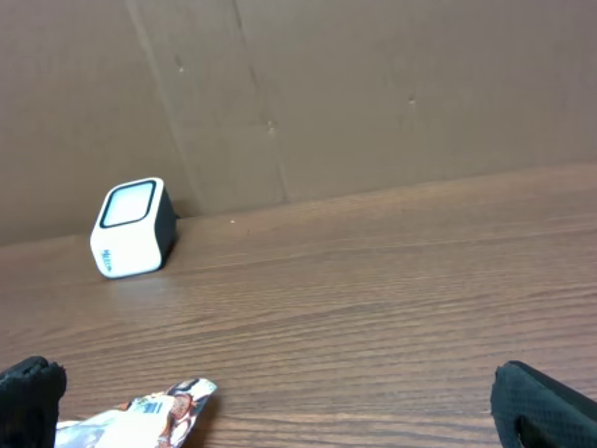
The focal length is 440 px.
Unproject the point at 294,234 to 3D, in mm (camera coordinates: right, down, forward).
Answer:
(-6, 13, 565)

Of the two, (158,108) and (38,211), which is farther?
(38,211)

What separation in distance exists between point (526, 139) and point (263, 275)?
37.4 centimetres

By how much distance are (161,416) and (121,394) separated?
0.317ft

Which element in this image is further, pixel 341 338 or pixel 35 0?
pixel 35 0

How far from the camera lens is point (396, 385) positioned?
316 millimetres

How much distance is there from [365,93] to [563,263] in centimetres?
30.7

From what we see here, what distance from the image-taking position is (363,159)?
24.11 inches

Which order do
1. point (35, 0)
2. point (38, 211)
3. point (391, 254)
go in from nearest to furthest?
1. point (391, 254)
2. point (35, 0)
3. point (38, 211)

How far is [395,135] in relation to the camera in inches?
23.12

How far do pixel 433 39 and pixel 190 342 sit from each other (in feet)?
1.435

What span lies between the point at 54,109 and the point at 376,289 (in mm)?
569

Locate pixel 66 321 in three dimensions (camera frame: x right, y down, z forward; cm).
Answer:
(-27.1, 11.4, 50.2)

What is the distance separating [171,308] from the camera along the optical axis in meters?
0.476

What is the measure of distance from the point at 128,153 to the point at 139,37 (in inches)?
7.00

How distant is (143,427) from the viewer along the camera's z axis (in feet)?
0.952

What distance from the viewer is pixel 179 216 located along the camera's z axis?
71.7 cm

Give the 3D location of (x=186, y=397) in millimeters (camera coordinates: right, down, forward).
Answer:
(-80, 124, 311)

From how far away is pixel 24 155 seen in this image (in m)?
0.722

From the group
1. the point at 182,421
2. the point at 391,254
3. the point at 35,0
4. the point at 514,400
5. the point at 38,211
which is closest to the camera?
the point at 514,400

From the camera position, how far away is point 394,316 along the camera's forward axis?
15.02 inches

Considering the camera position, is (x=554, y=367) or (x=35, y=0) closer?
(x=554, y=367)

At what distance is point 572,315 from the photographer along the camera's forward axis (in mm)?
338
